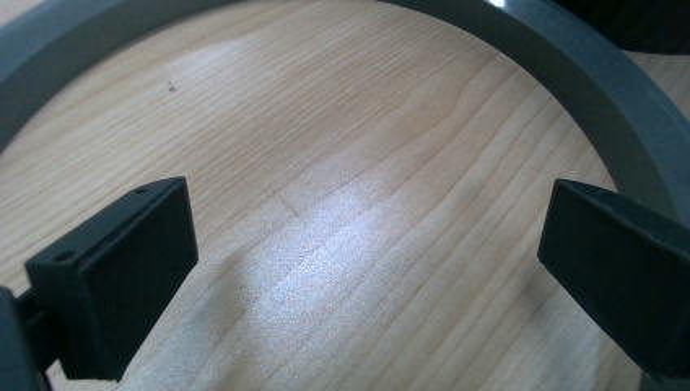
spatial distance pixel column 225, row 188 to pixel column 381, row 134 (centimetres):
6.2
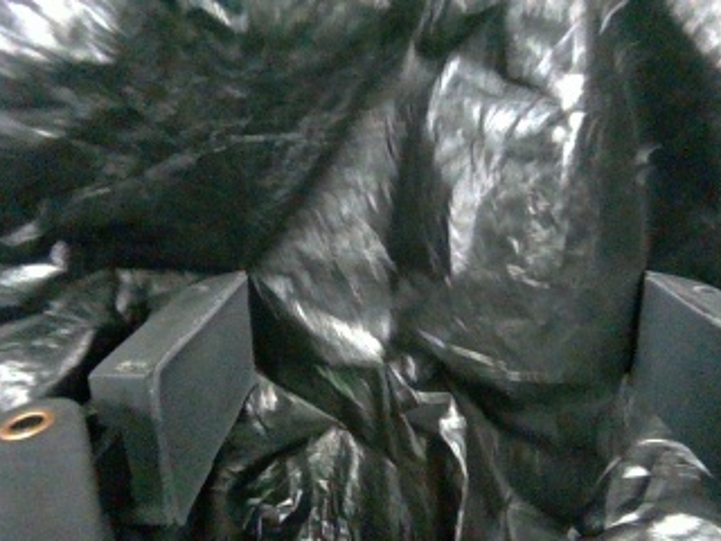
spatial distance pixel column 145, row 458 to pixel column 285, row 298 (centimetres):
3.8
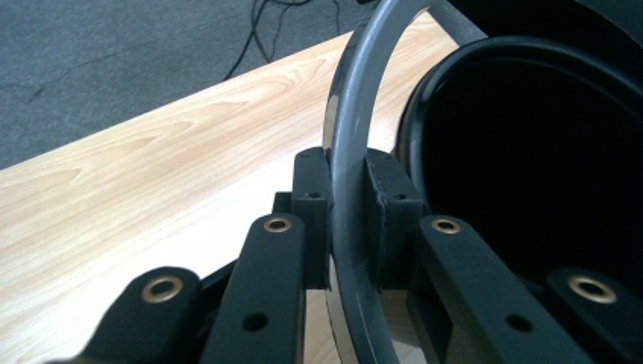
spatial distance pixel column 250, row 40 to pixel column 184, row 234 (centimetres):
112.8
